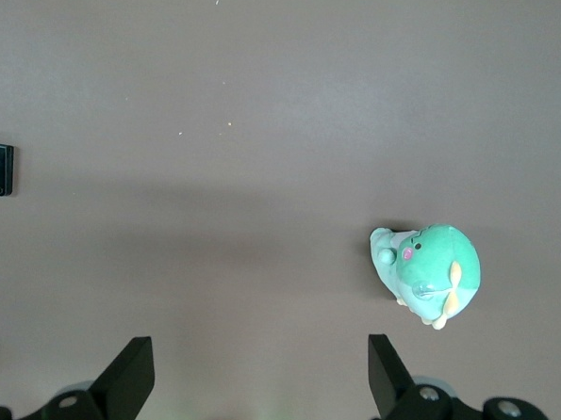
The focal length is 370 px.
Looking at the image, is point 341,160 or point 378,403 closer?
point 378,403

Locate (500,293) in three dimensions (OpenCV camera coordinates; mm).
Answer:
(378, 144, 618)

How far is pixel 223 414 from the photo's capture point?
672 mm

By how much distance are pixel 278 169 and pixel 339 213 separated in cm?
12.3

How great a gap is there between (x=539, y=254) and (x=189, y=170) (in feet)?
1.974

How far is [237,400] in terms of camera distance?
666mm

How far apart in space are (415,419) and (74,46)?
2.175ft

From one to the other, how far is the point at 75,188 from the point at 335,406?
1.945ft

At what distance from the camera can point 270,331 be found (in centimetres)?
64.0

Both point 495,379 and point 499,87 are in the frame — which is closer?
point 499,87

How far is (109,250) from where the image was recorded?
0.620m

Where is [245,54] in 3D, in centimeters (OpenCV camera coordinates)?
(-5.3, -24.0, 55.9)

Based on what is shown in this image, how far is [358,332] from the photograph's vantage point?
2.088 ft

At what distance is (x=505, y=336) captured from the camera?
24.86 inches

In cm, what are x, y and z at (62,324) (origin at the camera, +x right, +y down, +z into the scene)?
(-38.5, 20.3, 64.5)

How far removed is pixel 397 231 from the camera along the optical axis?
1.977 feet

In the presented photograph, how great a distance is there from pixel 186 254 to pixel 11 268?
1.002 ft

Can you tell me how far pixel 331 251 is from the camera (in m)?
0.612

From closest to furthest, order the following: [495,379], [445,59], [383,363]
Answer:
1. [383,363]
2. [445,59]
3. [495,379]

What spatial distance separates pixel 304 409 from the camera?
0.666m

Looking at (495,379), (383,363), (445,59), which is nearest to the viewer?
(383,363)

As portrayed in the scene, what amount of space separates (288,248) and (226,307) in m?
0.152

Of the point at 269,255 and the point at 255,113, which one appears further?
the point at 269,255
